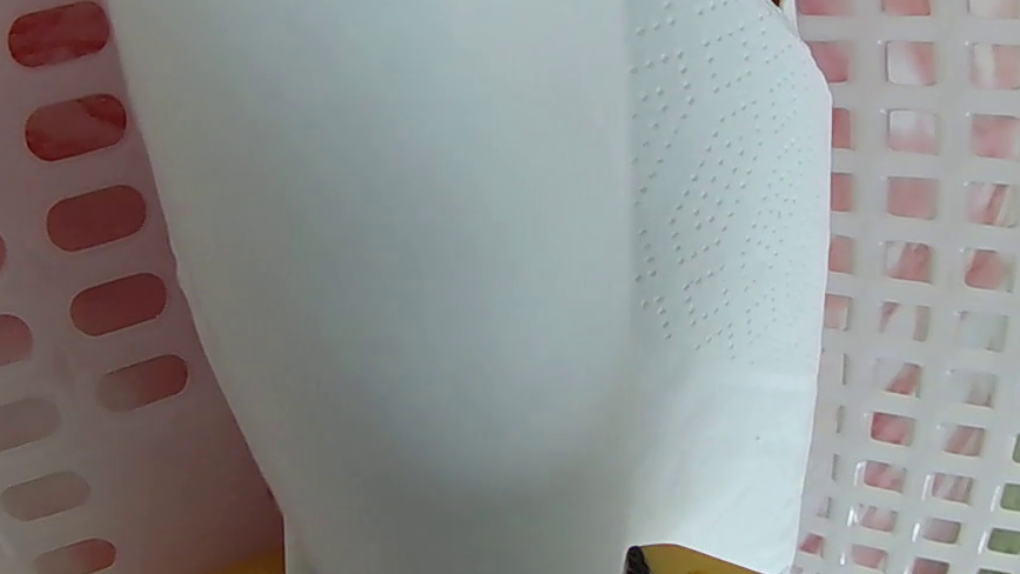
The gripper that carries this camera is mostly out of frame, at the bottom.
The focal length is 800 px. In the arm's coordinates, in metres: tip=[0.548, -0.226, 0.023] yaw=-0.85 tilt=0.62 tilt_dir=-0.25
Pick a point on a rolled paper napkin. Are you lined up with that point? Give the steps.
Rolled paper napkin: pixel (376, 112)
Spot straight below the gripper: (430, 554)
Gap right in the image ~ -0.018 m
Gap up in the image ~ 0.056 m
Image right, in the arm's axes = (cos(yaw), sin(yaw)) = (cos(-0.85), sin(-0.85)) = (0.660, -0.751)
Image up, in the arm's axes = (-sin(yaw), cos(yaw)) = (0.751, 0.660)
Move = gap right * image right + gap up * image up = -0.018 * (0.660, -0.751) + 0.056 * (0.751, 0.660) = (0.030, 0.050) m
Target = tip + move = (0.548, -0.226) + (0.030, 0.050) = (0.578, -0.176) m
Distance to move = sqrt(0.030**2 + 0.050**2) = 0.058 m
Lined up (within 0.02 m)? 0.058 >= 0.02, so no
